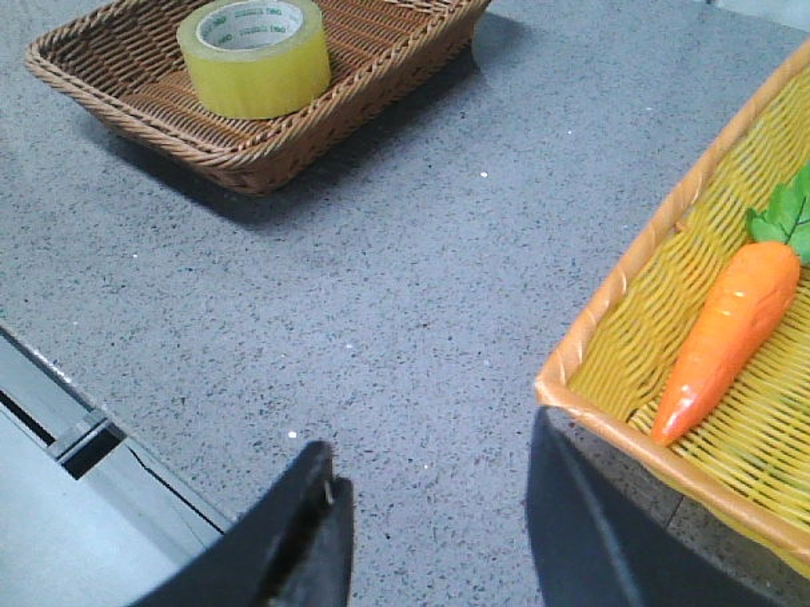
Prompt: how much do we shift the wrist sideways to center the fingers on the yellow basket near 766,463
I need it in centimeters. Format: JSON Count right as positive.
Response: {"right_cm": 16.1}

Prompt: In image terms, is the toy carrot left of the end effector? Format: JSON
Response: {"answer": false}

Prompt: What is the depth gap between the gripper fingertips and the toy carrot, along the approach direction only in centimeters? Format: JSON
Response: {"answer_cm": 22.8}

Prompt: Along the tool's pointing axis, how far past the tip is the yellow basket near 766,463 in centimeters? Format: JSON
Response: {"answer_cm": 17.6}

